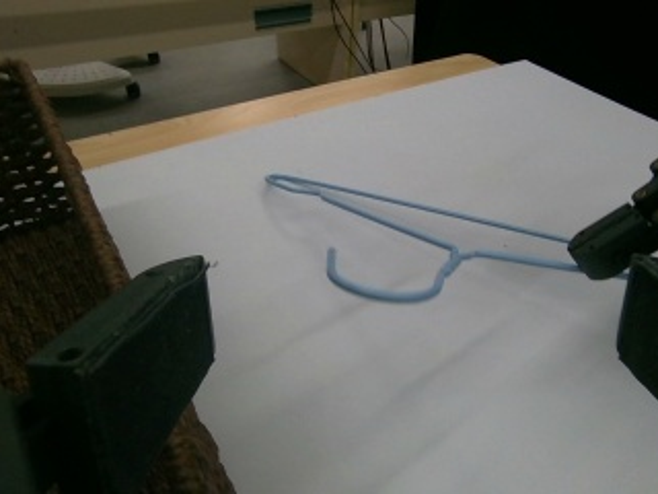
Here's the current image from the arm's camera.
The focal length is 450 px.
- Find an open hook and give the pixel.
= (385,293)
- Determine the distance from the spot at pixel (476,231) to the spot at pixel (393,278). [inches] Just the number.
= 3.6
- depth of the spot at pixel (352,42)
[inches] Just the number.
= 64.2
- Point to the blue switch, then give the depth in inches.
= not visible
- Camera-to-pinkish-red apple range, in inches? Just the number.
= pinkish-red apple not found
